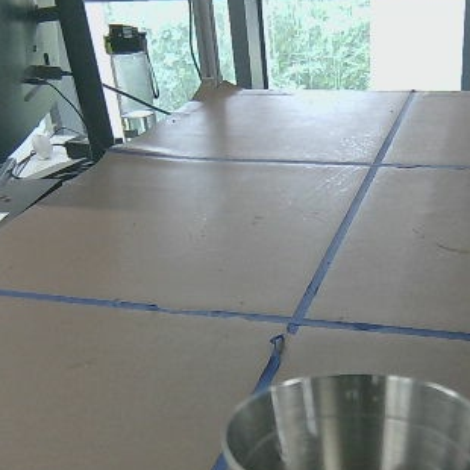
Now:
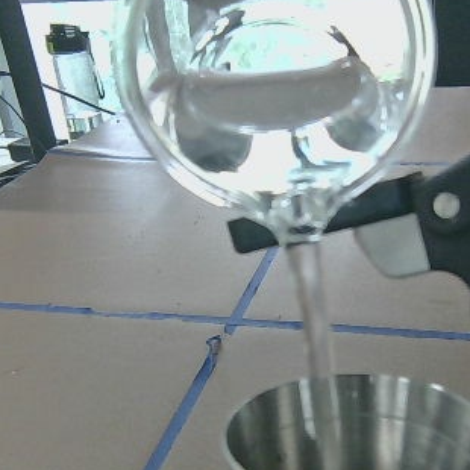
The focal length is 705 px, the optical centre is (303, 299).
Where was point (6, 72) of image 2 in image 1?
[68, 71]
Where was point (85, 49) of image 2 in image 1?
[142, 49]
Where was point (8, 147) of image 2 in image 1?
[64, 145]
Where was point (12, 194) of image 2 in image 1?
[75, 192]
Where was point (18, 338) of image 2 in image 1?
[88, 332]
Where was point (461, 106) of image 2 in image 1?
out of view
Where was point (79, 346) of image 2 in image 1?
[147, 341]
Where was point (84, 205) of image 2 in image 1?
[144, 203]
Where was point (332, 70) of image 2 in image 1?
moved
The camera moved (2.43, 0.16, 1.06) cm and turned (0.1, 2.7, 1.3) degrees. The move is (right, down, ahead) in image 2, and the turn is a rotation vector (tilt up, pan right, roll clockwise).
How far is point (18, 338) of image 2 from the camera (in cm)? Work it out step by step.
Match in image 1: (88, 332)
Lens distortion: small
With the camera's turn undone = (88, 332) rotated by (-0.1, -2.7, -1.3) degrees = (52, 339)
Shift in x = 52 − 18 = 34 px
Pixels from centre = 52 − 303 = -251 px
Depth = (focal length × move right − pixels from centre × move ahead) / shift = (705 × 2.43 − (-251) × 1.06) / 34 = (1713.15 − (-266.06)) / 34 = 1979.21 / 34 = 58.2 cm
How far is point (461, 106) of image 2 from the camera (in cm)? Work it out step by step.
Match in image 1: out of view, so can't triangulate
Depth by eye ≈ 112.2 cm
